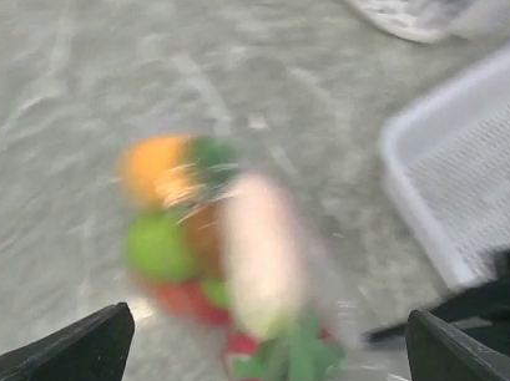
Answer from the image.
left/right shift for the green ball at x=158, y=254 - Left by 9.9 cm
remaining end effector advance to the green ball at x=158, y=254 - 17.3 cm
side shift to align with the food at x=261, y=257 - Left by 1.4 cm
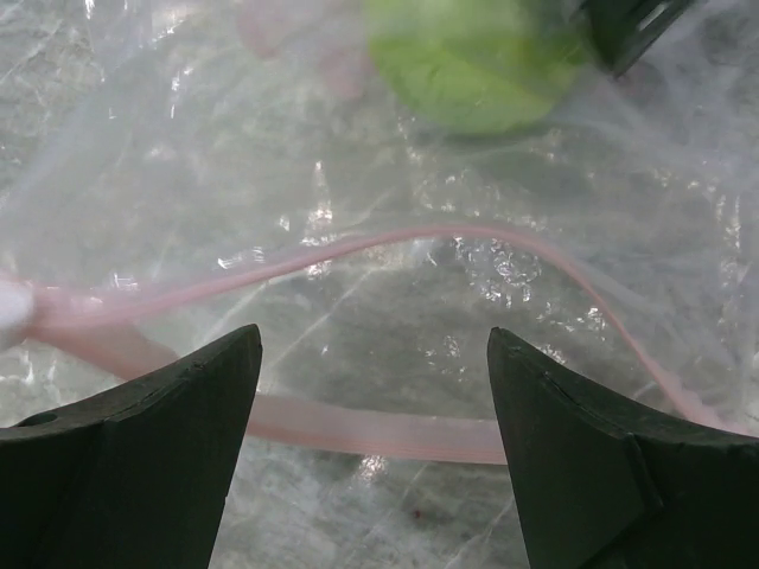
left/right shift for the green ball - Right by 4.3 cm
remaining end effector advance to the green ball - 11.9 cm
